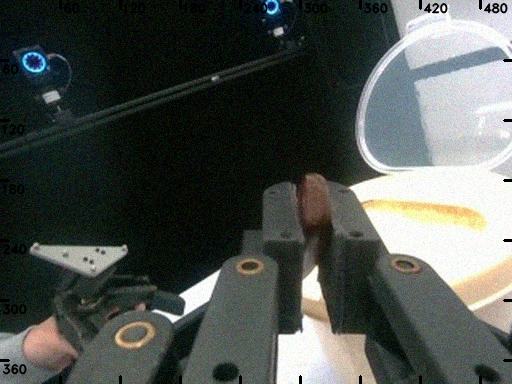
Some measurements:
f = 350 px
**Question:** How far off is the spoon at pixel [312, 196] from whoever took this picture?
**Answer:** Roughly 3.7 inches.

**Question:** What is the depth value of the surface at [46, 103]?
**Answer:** Roughly 42.3 inches.

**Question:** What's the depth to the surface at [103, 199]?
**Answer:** Roughly 46.1 inches.

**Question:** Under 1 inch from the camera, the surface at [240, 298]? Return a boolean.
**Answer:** False

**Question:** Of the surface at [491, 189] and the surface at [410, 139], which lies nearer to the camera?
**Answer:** The surface at [491, 189].

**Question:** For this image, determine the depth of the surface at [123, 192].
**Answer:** Roughly 47.4 inches.

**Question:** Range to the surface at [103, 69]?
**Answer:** Roughly 45.0 inches.

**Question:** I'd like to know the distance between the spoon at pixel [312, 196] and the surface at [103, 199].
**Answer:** Roughly 47.0 inches.

